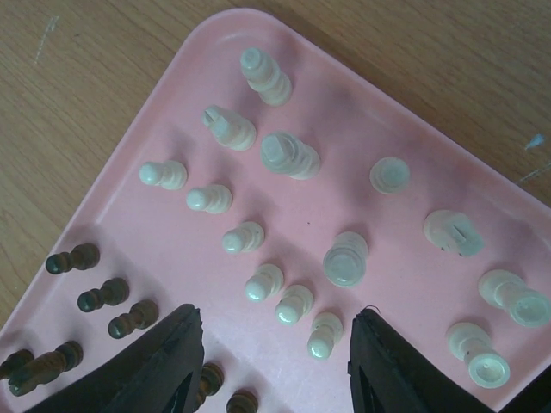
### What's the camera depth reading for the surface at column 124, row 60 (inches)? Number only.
7.9

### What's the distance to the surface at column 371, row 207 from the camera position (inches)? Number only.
6.4

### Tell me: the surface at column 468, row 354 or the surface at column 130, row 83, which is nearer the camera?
surface at column 468, row 354

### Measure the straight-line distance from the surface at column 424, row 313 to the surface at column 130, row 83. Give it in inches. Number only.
8.0

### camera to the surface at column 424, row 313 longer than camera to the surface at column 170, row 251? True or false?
False

